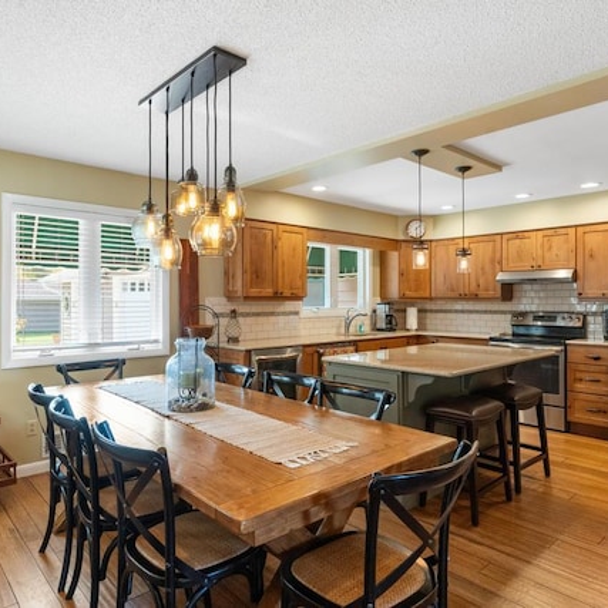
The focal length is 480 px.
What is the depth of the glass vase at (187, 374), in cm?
240.4
